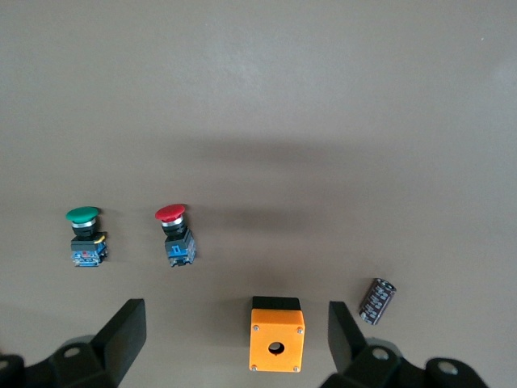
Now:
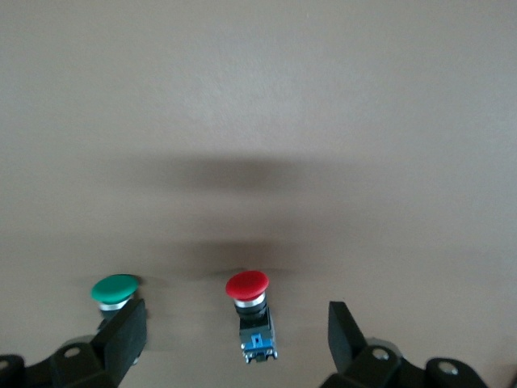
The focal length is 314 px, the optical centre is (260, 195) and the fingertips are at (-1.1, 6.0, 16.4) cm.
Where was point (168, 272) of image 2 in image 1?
[124, 207]
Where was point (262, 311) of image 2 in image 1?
[179, 230]
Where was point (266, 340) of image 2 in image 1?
[182, 250]
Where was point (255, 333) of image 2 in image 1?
[174, 245]
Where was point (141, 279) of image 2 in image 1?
[102, 210]
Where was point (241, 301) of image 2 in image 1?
[164, 222]
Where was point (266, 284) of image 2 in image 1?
[182, 210]
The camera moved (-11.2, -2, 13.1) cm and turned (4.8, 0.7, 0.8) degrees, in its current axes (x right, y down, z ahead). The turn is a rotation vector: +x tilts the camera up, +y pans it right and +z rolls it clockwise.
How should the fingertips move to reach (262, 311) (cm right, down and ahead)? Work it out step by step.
In image 1: (179, 230)
Lens distortion: small
Without the rotation = (179, 230) rotated by (-4.8, -0.7, -0.8) degrees = (174, 258)
Shift in x = 174 - 262 = -88 px
Pixels from centre = 174 - 260 = -86 px
Depth = (focal length * move right - pixels from centre * move ahead) / shift = (314 * (-11.2) - (-86) * 13.1) / (-88) = (-3516.8 - (-1126.6)) / (-88) = -2390.2 / (-88) = 27.2 cm
Right of the camera = (x - centre x) * depth / focal length = (262 - 260) * 27.2 / 314 = 0.2 cm
Down from the camera = (y - centre y) * depth / focal length = (311 - 195) * 27.2 / 314 = 10.0 cm
From the fingertips = (right, down, depth) - fingertips = (0.2, 10.0, 27.2) - (-1.1, 6.0, 16.4) = (1.3, 4.0, 10.8) cm
Between the fingers? no
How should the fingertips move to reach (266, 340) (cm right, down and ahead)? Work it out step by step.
In image 1: (182, 250)
Lens distortion: small
Without the rotation = (182, 250) rotated by (-4.8, -0.7, -0.8) degrees = (177, 279)
Shift in x = 177 - 266 = -89 px
Pixels from centre = 177 - 260 = -83 px
Depth = (focal length * move right - pixels from centre * move ahead) / shift = (314 * (-11.2) - (-83) * 13.1) / (-89) = (-3516.8 - (-1087.3)) / (-89) = -2429.5 / (-89) = 27.3 cm
Right of the camera = (x - centre x) * depth / focal length = (266 - 260) * 27.3 / 314 = 0.5 cm
Down from the camera = (y - centre y) * depth / focal length = (340 - 195) * 27.3 / 314 = 12.6 cm
From the fingertips = (right, down, depth) - fingertips = (0.5, 12.6, 27.3) - (-1.1, 6.0, 16.4) = (1.6, 6.6, 10.9) cm
Between the fingers? no
